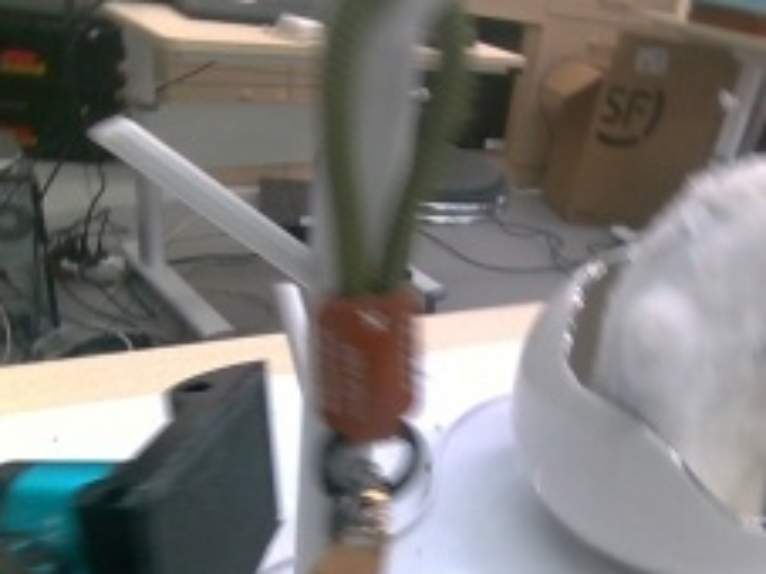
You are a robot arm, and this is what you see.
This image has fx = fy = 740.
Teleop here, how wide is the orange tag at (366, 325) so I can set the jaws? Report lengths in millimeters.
20mm
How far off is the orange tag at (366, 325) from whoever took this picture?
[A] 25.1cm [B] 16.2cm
B
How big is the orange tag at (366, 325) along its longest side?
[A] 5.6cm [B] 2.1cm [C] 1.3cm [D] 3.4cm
D
